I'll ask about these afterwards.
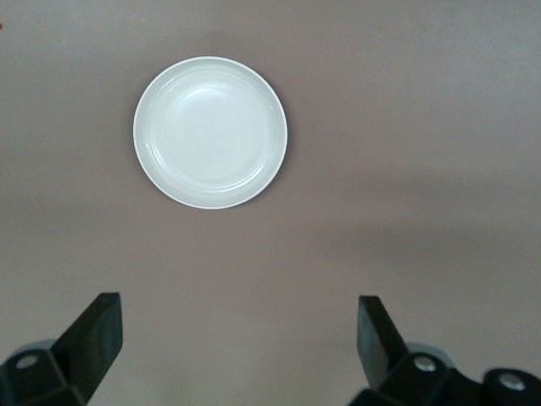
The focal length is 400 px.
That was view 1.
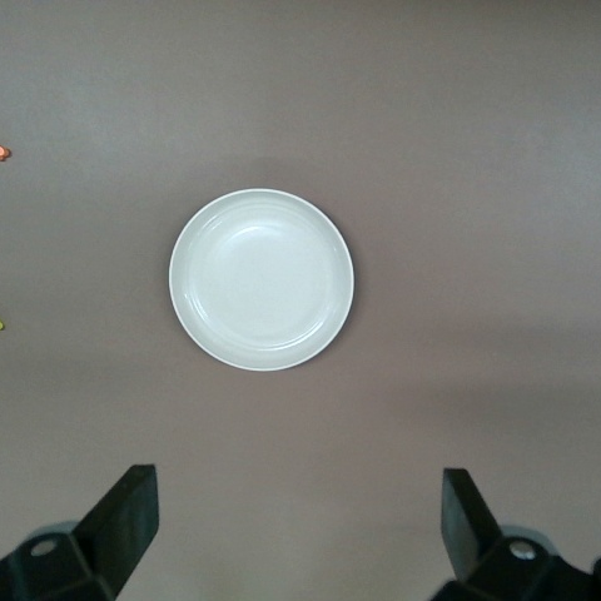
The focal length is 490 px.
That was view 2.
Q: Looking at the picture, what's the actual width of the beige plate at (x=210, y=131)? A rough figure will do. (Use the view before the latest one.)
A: ~20 cm.
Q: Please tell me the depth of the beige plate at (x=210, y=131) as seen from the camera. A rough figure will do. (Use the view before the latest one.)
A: ~54 cm.
